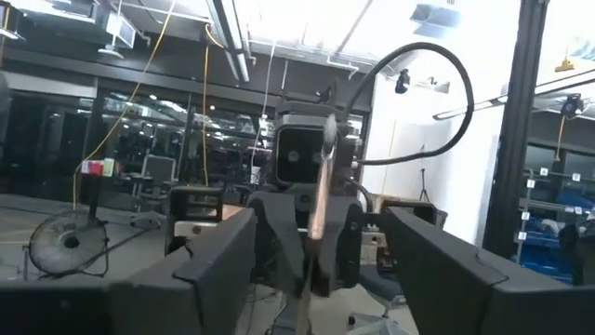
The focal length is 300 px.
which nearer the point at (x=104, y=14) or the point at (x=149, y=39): The point at (x=104, y=14)
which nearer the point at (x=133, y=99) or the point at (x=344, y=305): The point at (x=344, y=305)
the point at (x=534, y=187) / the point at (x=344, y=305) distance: 3.45 metres
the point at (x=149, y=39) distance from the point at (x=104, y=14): 0.72 metres
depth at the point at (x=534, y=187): 4.26 metres
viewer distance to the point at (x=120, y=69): 4.36 metres
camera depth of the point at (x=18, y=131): 4.19 metres
